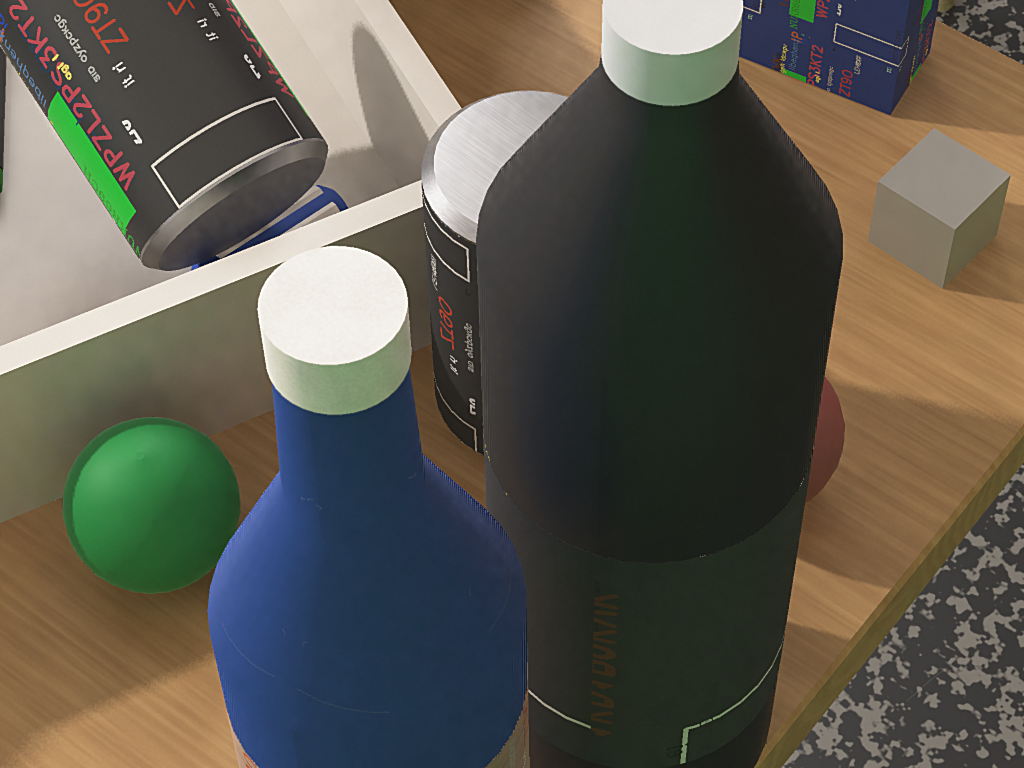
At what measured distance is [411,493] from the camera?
529 mm

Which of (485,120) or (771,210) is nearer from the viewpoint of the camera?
(771,210)

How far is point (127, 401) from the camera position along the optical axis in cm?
80.0

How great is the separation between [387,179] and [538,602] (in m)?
0.278

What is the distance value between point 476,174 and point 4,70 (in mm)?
261

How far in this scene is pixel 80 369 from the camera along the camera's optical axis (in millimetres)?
776

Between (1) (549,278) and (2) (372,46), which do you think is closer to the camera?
(1) (549,278)

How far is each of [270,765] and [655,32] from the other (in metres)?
0.201

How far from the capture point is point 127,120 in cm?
79.1

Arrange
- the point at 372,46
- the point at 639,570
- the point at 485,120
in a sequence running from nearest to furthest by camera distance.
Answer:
the point at 639,570
the point at 485,120
the point at 372,46

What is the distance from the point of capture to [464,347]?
78.0 centimetres

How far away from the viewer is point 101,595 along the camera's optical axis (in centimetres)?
79.9

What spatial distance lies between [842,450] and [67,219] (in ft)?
0.973

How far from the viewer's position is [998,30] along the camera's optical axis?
6.947 ft

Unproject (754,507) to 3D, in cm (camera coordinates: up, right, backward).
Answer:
(-3.1, 6.1, -61.6)

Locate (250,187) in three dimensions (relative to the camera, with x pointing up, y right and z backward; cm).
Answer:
(6.4, -8.5, -79.6)

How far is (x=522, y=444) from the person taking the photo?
0.606 metres
